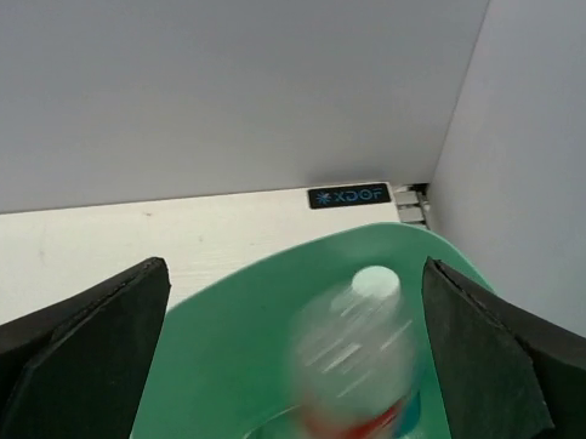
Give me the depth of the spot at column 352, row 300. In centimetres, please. 30.4
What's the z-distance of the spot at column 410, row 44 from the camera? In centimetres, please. 47.7
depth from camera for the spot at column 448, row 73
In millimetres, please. 511
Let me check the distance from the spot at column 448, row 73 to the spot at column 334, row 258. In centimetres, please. 30.9
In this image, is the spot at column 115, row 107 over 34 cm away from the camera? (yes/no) yes
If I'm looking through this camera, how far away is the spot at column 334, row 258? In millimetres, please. 309
